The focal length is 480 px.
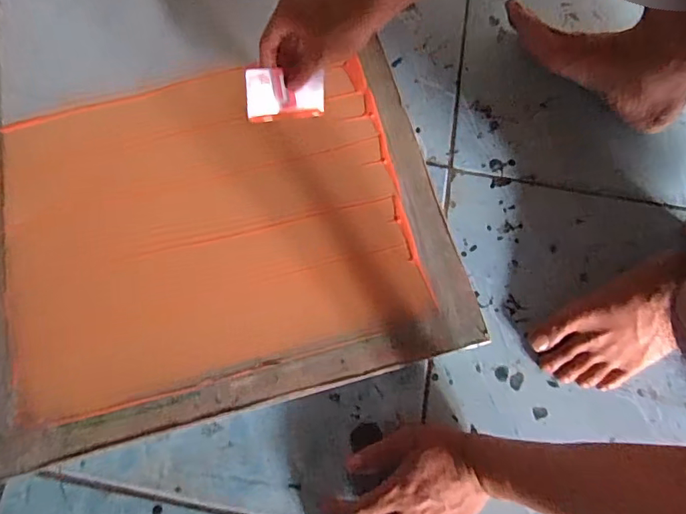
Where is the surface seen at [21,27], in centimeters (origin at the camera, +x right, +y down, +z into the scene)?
(-42.3, -30.1, 56.8)

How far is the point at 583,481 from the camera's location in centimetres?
38.4

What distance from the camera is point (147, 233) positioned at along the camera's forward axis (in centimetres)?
52.0

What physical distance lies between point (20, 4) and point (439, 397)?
0.709m

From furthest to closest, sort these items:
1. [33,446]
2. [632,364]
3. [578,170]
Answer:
[578,170], [632,364], [33,446]

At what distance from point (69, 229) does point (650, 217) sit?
2.179 feet

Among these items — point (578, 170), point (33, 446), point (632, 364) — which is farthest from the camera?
point (578, 170)

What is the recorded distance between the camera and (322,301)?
0.522 meters

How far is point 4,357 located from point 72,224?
0.481 feet

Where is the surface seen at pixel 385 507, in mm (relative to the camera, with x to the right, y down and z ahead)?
(36, 220, 466)

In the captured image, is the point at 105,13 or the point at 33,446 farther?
the point at 105,13

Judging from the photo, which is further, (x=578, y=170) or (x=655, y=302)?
(x=578, y=170)

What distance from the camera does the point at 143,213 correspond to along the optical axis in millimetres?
526

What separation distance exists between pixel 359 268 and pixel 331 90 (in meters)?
0.221

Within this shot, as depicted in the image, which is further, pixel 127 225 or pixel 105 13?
pixel 105 13

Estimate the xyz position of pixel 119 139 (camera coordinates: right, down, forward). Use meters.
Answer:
(-0.266, -0.141, 0.537)

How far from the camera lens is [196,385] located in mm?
490

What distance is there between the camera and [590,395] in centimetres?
54.0

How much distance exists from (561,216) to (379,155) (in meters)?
0.228

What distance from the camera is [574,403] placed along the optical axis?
538 mm

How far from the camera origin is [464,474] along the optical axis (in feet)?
1.574

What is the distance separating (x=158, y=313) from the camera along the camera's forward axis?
1.658 feet

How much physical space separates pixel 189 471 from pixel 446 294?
0.317 m
